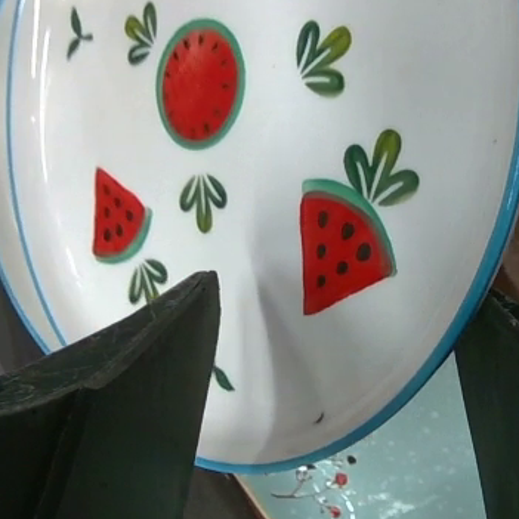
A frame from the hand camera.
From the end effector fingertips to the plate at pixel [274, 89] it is 6 centimeters.
